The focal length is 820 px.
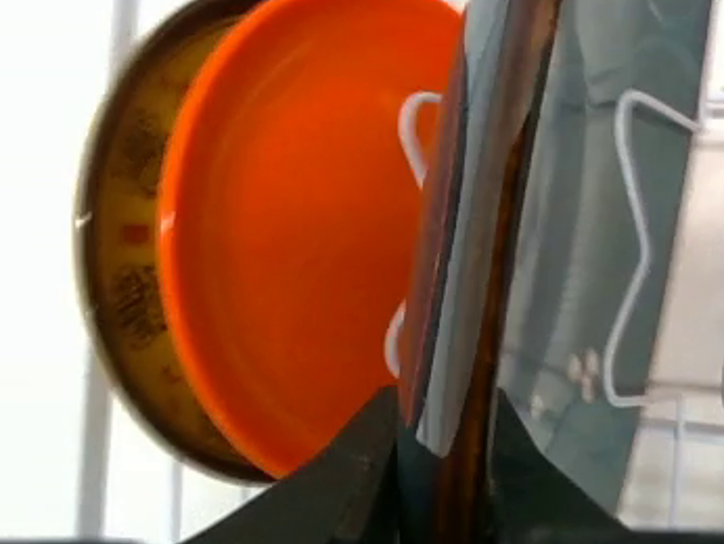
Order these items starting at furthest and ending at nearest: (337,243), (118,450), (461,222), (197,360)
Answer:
(118,450), (337,243), (197,360), (461,222)

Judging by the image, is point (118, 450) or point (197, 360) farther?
point (118, 450)

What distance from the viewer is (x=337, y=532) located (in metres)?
0.08

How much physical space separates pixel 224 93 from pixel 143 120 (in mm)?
20

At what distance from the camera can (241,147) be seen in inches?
8.02

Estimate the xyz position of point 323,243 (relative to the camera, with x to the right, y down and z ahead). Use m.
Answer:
(-0.010, -0.007, 0.221)

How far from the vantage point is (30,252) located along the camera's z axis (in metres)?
0.41

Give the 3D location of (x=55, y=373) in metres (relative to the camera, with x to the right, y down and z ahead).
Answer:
(-0.143, 0.048, 0.403)

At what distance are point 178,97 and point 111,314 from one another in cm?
5.4

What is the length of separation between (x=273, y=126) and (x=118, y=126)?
0.117 feet

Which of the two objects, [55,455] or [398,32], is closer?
[398,32]

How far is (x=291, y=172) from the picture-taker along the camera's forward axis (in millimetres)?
213

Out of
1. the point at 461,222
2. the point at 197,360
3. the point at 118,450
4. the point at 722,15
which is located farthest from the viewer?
the point at 118,450

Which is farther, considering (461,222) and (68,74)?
(68,74)

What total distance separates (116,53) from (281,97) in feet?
0.71

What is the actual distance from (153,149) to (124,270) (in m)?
0.03

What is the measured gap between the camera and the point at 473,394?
93mm

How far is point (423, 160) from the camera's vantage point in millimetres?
231

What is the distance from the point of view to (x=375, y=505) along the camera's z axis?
95mm

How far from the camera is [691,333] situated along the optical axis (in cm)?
26.9

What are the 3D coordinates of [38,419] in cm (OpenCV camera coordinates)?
(-15.2, 7.1, 40.7)

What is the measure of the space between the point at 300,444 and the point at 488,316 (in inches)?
5.24

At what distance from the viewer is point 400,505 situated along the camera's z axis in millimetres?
111
